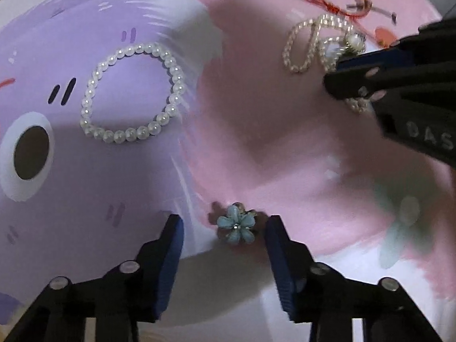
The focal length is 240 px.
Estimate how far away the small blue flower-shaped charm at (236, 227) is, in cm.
13.2
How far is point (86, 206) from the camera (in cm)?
13.0
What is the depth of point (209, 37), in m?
0.156
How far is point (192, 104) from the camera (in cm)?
14.4
